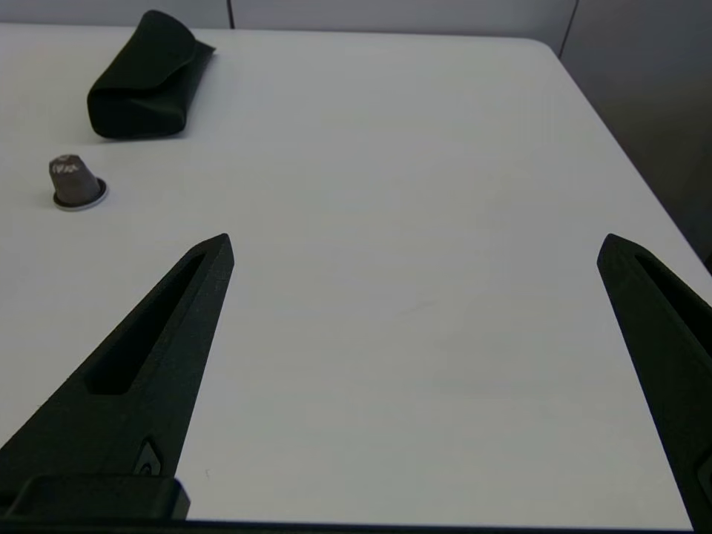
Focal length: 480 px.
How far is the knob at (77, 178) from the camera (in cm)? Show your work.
Actual size ≈ 3.5 cm
Edge pixels: (73, 154), (82, 207)
Size in pixels = √((82 − 73)² + (207 − 154)²) = 54 px
Distance = focal length × actual size / size in pixels = 480 × 3.5 / 54 = 31.1 cm
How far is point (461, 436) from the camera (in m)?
0.222
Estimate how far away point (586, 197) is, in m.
0.357
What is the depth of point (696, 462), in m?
0.085
